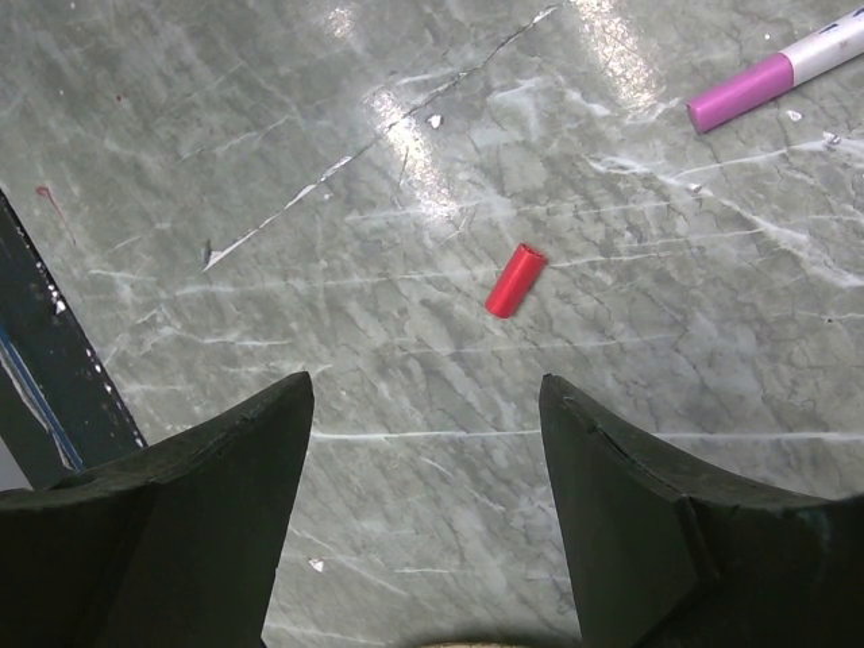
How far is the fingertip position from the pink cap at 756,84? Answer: approximately 14.7 cm
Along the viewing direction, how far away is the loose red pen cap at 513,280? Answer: approximately 21.6 cm
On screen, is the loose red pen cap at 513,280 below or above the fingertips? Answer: above
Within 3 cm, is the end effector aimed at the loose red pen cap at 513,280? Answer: no
